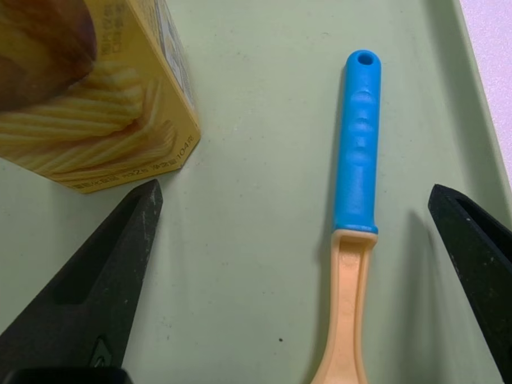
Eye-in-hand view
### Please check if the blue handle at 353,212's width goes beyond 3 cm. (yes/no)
No.

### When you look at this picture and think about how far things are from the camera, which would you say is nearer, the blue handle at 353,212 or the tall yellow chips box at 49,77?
The tall yellow chips box.

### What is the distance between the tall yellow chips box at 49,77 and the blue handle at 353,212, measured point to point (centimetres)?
~9.1 cm.

